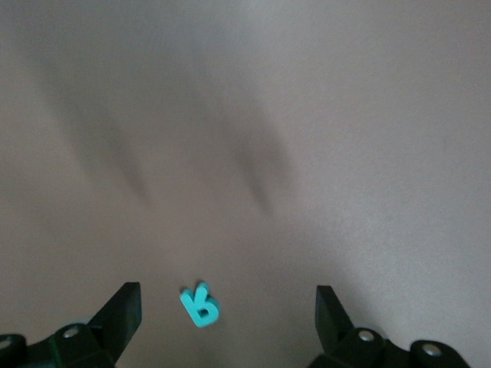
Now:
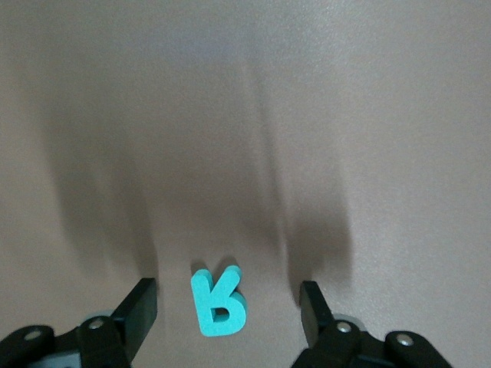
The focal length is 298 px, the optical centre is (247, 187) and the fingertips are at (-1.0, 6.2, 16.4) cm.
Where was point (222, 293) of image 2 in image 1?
[200, 301]
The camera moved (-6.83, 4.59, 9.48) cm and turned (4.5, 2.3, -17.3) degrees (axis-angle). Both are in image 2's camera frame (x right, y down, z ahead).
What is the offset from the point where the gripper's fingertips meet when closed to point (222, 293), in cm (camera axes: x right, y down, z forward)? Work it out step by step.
Match in image 1: (200, 301)
Lens distortion: small
Corrected for the turn = (200, 301) rotated by (-4.5, -2.3, 17.3) degrees = (149, 308)
Parallax in x = 149 - 222 = -73 px
Pixels from centre = 149 - 247 = -98 px
Depth = (focal length × move right - pixels from centre × move ahead) / parallax = (298 × (-6.83) - (-98) × 9.48) / (-73) = (-2035.34 - (-929.04)) / (-73) = -1106.3 / (-73) = 15.2 cm
Right of the camera = (x - centre x) × depth / focal length = (222 - 247) × 15.2 / 298 = -1.3 cm
Down from the camera = (y - centre y) × depth / focal length = (293 - 187) × 15.2 / 298 = 5.4 cm
From the fingertips = (right, down, depth) - fingertips = (-1.3, 5.4, 15.2) - (-1.0, 6.2, 16.4) = (-0.3, -0.8, -1.2) cm
Between the fingers? yes
